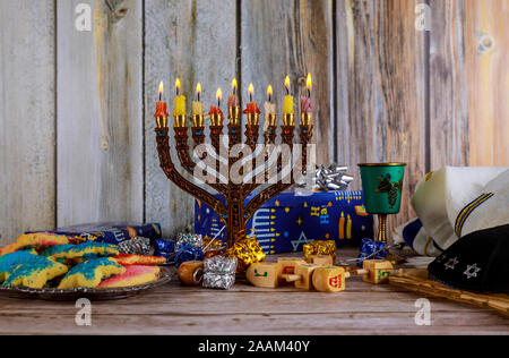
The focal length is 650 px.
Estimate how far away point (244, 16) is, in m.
1.174
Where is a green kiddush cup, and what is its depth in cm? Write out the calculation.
Position in the image: (382, 192)
Endpoints: (382, 163), (382, 241)
Size in the image = 241 − 163 = 78 px
Actual size ≈ 10.7 cm
Depth = focal length × actual size / size in the image = 650 × 10.7 / 78 = 89.2 cm
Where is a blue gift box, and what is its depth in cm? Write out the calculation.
Position in the image: (299, 221)
Endpoints: (195, 226), (371, 216)
Size in the image = √((371 − 195)² + (226 − 216)²) = 176 px
Actual size ≈ 27.6 cm
Depth = focal length × actual size / size in the image = 650 × 27.6 / 176 = 101.9 cm
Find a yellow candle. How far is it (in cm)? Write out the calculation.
Position in the image: (179, 101)
Endpoints: (178, 78), (180, 114)
Size in the image = √((180 − 178)² + (114 − 78)²) = 36 px
Actual size ≈ 4.7 cm
Depth = focal length × actual size / size in the image = 650 × 4.7 / 36 = 84.9 cm
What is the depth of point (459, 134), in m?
1.203
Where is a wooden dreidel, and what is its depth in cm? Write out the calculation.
Position in the image: (376, 271)
Endpoints: (355, 272), (393, 270)
Size in the image = √((393 − 355)² + (272 − 270)²) = 38 px
Actual size ≈ 4.5 cm
Depth = focal length × actual size / size in the image = 650 × 4.5 / 38 = 77.0 cm
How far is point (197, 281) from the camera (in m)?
0.768
